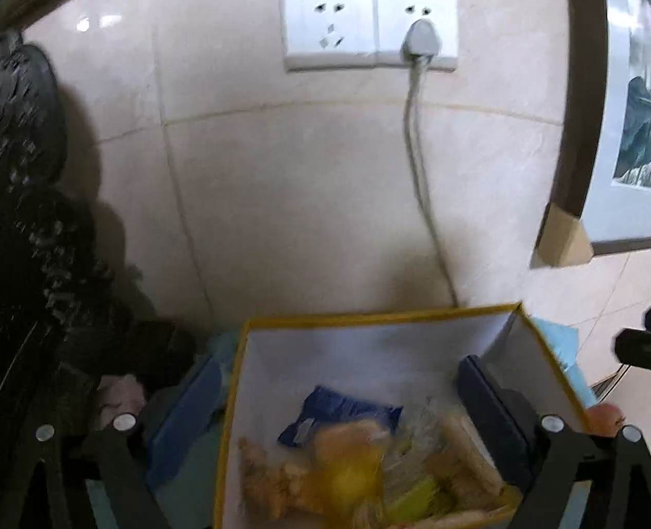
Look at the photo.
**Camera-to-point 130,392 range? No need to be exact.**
Approximately 36 cm

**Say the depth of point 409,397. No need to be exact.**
Approximately 36 cm

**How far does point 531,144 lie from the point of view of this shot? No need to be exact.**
Approximately 31 cm

